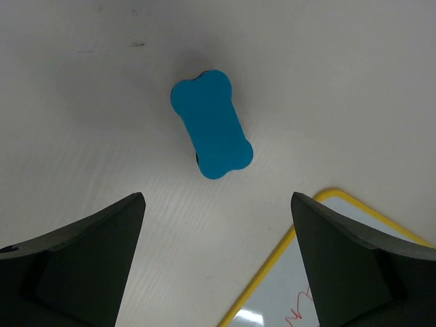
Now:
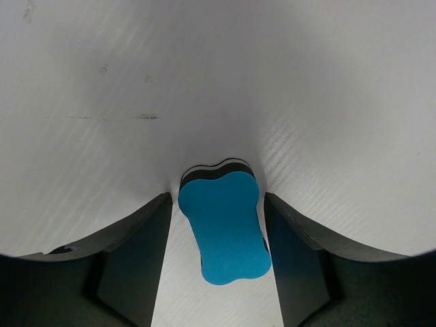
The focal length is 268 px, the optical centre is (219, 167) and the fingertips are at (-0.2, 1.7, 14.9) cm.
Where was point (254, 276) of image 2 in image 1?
[242, 166]
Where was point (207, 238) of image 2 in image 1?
[199, 133]
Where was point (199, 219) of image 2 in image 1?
[190, 116]
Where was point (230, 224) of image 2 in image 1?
[216, 117]
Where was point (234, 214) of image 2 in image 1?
[217, 107]
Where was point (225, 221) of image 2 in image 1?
[212, 115]
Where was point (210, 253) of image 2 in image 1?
[203, 148]
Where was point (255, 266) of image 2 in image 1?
[242, 155]
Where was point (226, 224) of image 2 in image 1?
[212, 118]
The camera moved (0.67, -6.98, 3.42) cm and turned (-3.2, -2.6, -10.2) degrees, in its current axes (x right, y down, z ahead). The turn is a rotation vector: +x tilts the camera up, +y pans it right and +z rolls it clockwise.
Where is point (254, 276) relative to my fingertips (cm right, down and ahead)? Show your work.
Same point in image 1: (242, 166)
Lens distortion: small
With the camera's turn undone = (242, 166) rotated by (3.2, 2.6, 10.2) degrees = (255, 156)
Shift in y = 156 − 276 = -120 px
Pixels from centre = 156 − 167 = -11 px
Depth = (focal length × move down − pixels from centre × move ahead) / shift = (268 × (-6.98) − (-11) × 3.42) / (-120) = (-1870.64 − (-37.62)) / (-120) = -1833.02 / (-120) = 15.3 cm
Right of the camera = (x − centre x) × depth / focal length = (254 − 219) × 15.3 / 268 = 2.0 cm
Down from the camera = (y − centre y) × depth / focal length = (276 − 167) × 15.3 / 268 = 6.2 cm
Offset = (right, down, depth) − fingertips = (2.0, 6.2, 15.3) − (-0.2, 1.7, 14.9) = (2.2, 4.5, 0.4) cm
Is that point where the fingertips would close? no
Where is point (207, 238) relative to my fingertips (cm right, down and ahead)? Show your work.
Same point in image 1: (199, 133)
Lens distortion: small
With the camera's turn undone = (199, 133) rotated by (3.2, 2.6, 10.2) degrees = (219, 116)
Shift in y = 116 − 238 = -122 px
Pixels from centre = 116 − 167 = -51 px
Depth = (focal length × move down − pixels from centre × move ahead) / shift = (268 × (-6.98) − (-51) × 3.42) / (-122) = (-1870.64 − (-174.42)) / (-122) = -1696.22 / (-122) = 13.9 cm
Right of the camera = (x − centre x) × depth / focal length = (207 − 219) × 13.9 / 268 = -0.6 cm
Down from the camera = (y − centre y) × depth / focal length = (238 − 167) × 13.9 / 268 = 3.7 cm
Offset = (right, down, depth) − fingertips = (-0.6, 3.7, 13.9) − (-0.2, 1.7, 14.9) = (-0.4, 2.0, -1.0) cm
Is that point where the fingertips would close? yes
